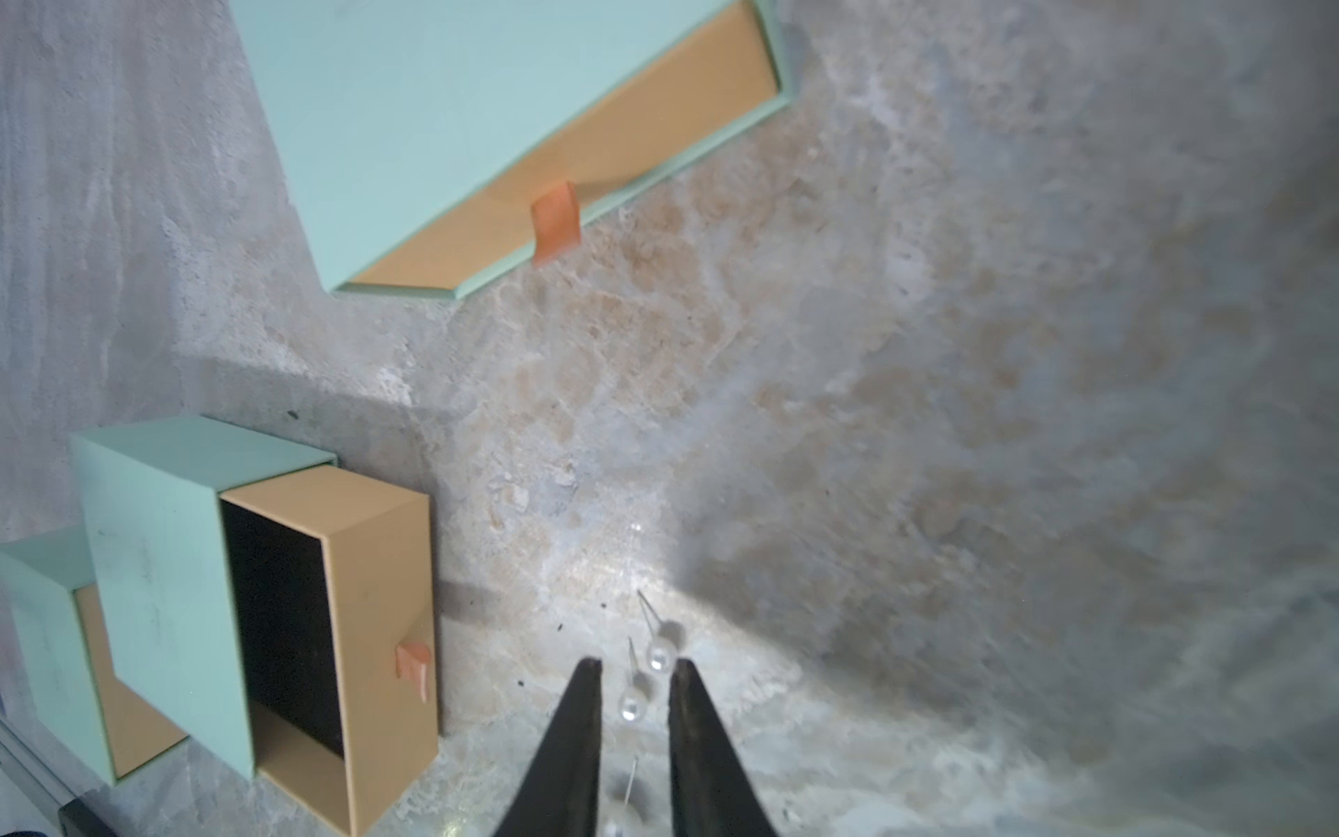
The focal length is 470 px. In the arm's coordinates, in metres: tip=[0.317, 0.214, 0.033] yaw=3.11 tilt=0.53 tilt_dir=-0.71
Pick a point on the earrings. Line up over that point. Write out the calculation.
Earrings: at (659, 658)
Where the gripper would land: (681, 628)
Gap right in the picture: about -0.006 m
Gap up in the picture: about -0.008 m
Picture right, in the arm's axes = (cos(yaw), sin(yaw)) = (cos(3.11), sin(3.11)) = (-1.000, 0.032)
Picture up, in the arm's axes = (-sin(yaw), cos(yaw)) = (-0.032, -1.000)
Move = gap right * picture right + gap up * picture up = -0.006 * (-1.000, 0.032) + (-0.008) * (-0.032, -1.000) = (0.006, 0.008) m
Goal = tip + move = (0.317, 0.214) + (0.006, 0.008) = (0.323, 0.222) m
Distance to move = sqrt(0.006^2 + 0.008^2) = 0.010 m
Lined up before moving (within 0.02 m)? 0.010 < 0.02, so yes
